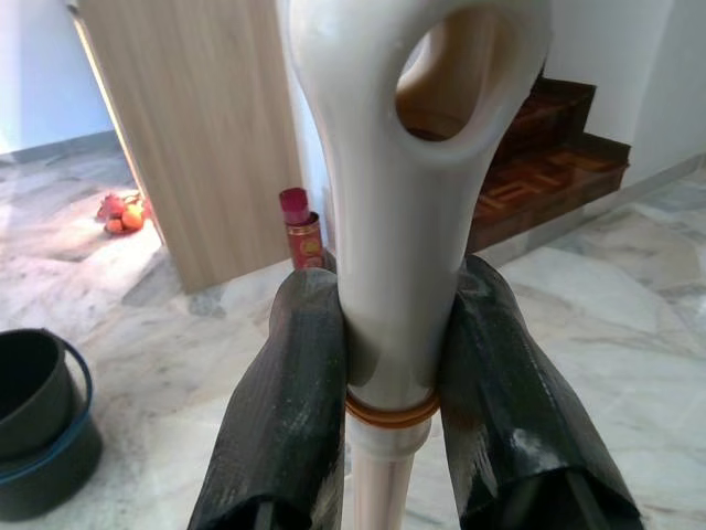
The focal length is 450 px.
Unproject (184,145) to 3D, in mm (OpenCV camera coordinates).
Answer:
(-451, -308, 1175)

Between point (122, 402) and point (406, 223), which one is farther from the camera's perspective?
point (122, 402)

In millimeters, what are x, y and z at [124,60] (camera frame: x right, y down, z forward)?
(-530, -461, 1021)

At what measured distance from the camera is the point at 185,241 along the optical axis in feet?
4.277

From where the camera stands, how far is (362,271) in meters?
0.071

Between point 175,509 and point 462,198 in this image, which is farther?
point 175,509

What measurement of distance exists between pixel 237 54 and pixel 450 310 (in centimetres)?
122.0

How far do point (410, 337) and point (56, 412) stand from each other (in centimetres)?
96.2

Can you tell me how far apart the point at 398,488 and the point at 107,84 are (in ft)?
3.862

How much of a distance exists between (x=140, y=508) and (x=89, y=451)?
0.155 meters

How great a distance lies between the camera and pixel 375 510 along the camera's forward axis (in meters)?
0.133

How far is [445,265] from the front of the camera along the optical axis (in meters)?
0.072

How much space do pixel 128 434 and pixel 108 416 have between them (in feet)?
0.272

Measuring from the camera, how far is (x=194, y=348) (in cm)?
119.5

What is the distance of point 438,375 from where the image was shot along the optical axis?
0.088 metres

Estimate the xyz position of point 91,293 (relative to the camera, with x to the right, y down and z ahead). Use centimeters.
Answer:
(-85.4, 9.5, 144.1)

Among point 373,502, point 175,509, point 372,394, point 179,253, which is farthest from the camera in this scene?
point 179,253

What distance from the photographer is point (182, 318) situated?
1304 millimetres

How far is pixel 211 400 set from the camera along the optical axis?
1.049 meters

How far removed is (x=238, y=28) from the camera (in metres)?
1.103

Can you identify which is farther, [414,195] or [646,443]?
[646,443]

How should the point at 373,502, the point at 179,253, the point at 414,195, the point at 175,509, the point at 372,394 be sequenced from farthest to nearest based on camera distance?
the point at 179,253 > the point at 175,509 > the point at 373,502 > the point at 372,394 > the point at 414,195
